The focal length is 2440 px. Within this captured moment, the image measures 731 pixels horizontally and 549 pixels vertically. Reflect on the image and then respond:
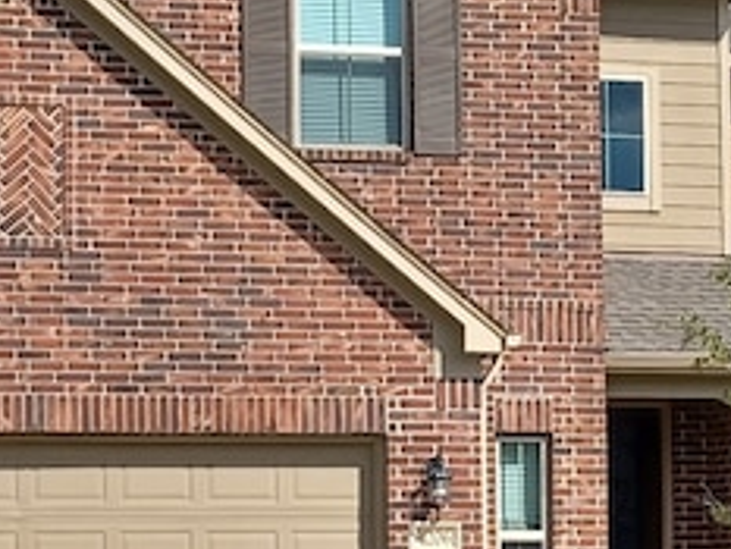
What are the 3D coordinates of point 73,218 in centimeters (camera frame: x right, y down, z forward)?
(-195, -38, 1637)

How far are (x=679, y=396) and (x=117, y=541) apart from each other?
17.8 feet

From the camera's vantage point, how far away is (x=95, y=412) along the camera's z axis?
16.3m

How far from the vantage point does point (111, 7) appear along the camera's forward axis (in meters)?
16.3

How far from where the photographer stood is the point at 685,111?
21.0m

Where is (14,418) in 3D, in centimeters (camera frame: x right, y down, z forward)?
(-233, 96, 1621)

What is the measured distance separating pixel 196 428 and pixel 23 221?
1809mm

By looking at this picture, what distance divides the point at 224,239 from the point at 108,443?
5.21 feet

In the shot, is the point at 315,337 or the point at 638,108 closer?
the point at 315,337

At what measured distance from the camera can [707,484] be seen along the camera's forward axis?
20716 millimetres

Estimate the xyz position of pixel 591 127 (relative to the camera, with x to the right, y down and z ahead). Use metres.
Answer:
(1.76, -1.15, 19.00)

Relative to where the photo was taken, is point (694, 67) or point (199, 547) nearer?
point (199, 547)

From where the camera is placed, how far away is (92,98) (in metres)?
16.4

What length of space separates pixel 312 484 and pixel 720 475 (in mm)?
4948

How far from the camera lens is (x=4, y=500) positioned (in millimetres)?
16398

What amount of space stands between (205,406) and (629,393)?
445cm

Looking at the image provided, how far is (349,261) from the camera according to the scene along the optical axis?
16.8m

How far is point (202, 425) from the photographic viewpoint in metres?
16.5

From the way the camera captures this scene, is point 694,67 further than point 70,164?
Yes

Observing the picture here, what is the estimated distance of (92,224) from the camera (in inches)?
645

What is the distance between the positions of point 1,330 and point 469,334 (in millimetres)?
3176
